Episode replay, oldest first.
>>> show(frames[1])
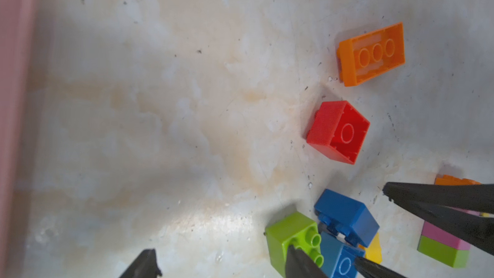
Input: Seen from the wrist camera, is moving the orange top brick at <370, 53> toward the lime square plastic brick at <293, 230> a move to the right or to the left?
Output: left
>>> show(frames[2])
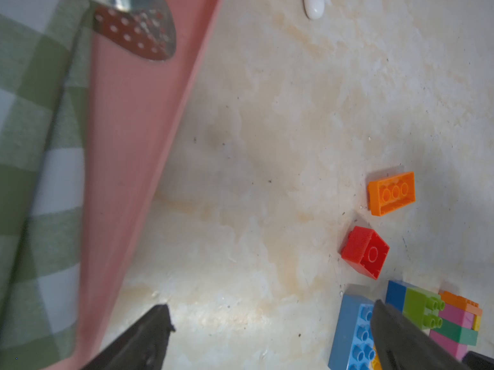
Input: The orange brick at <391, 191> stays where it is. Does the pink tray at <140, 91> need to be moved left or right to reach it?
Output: right
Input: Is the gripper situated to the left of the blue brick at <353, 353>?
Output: yes
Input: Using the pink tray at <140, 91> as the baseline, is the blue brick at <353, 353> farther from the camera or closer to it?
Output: farther
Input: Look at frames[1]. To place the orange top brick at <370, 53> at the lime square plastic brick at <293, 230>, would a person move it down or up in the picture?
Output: down
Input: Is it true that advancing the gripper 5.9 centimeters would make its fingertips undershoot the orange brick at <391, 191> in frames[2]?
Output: yes
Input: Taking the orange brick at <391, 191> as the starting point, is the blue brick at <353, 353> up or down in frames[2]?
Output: down
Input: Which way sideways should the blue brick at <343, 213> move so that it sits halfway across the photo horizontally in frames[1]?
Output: left
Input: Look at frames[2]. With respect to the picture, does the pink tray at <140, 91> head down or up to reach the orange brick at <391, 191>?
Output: down
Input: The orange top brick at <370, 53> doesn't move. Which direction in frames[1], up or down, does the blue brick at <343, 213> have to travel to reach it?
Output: up
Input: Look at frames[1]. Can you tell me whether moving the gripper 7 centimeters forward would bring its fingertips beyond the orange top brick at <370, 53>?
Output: no
